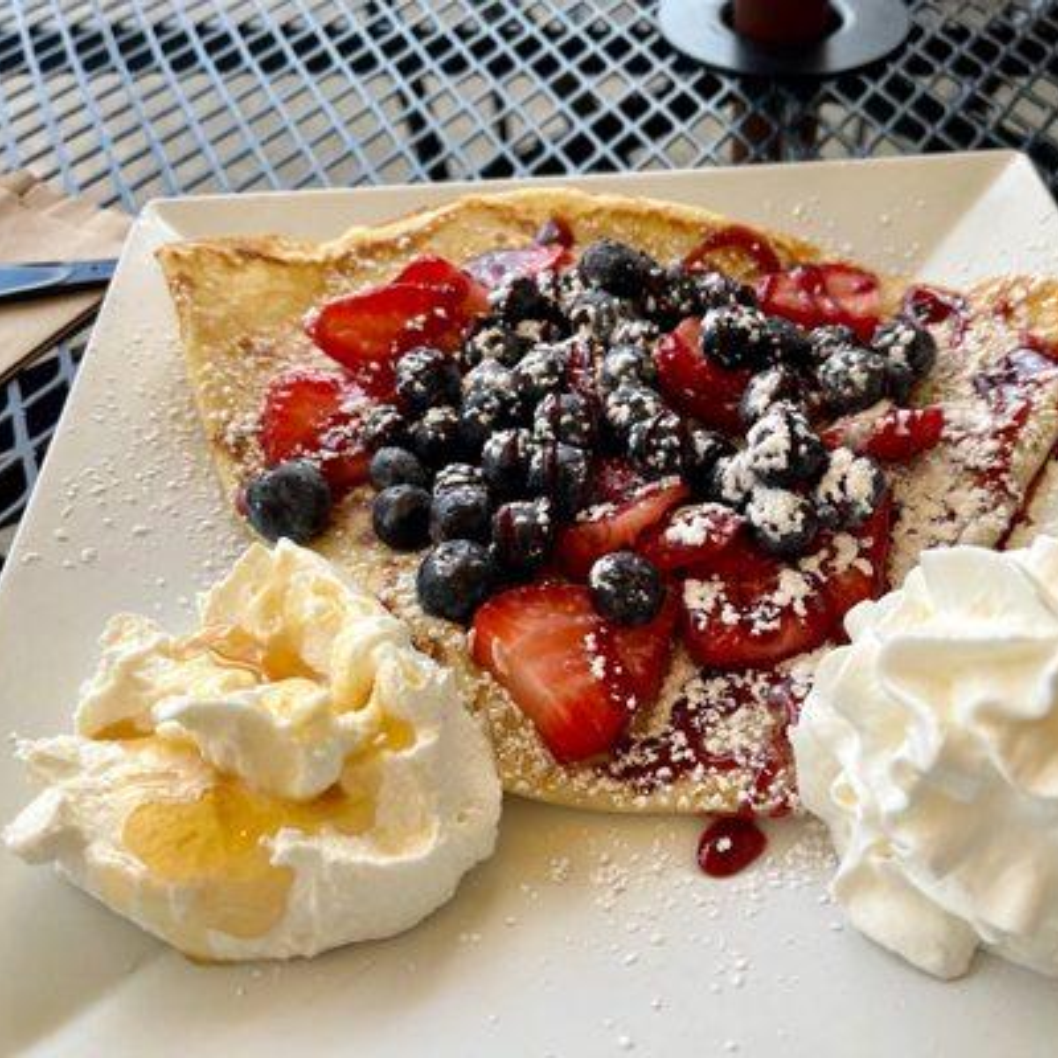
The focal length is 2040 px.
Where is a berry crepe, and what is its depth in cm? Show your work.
Location: (620, 458)
Opposite edges: (199, 411), (1024, 506)
Span in pixels = sqrt((1024 - 199)^2 + (506 - 411)^2) = 830 px
Actual span ≈ 18.4 cm
Depth = focal length * actual span / span in pixels = 2040 * 18.4 / 830 = 45.2 cm
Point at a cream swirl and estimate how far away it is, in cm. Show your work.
Location: (265, 773)
Opposite edges: (6, 831), (488, 747)
Span in pixels = sqrt((488 - 6)^2 + (831 - 747)^2) = 489 px
Actual span ≈ 9.1 cm
Depth = focal length * actual span / span in pixels = 2040 * 9.1 / 489 = 38.0 cm
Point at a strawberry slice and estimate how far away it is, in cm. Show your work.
Location: (569, 665)
Opposite edges: (480, 609), (638, 707)
Span in pixels = sqrt((638 - 480)^2 + (707 - 609)^2) = 186 px
Actual span ≈ 3.8 cm
Depth = focal length * actual span / span in pixels = 2040 * 3.8 / 186 = 41.7 cm
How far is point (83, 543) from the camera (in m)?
0.44
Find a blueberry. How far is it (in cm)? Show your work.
Location: (744, 337)
Opposite edges: (702, 331), (792, 342)
Span in pixels = sqrt((792 - 702)^2 + (342 - 331)^2) = 91 px
Actual span ≈ 2.0 cm
Depth = focal length * actual span / span in pixels = 2040 * 2.0 / 91 = 44.8 cm
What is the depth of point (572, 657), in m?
0.42
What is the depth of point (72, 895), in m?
0.39
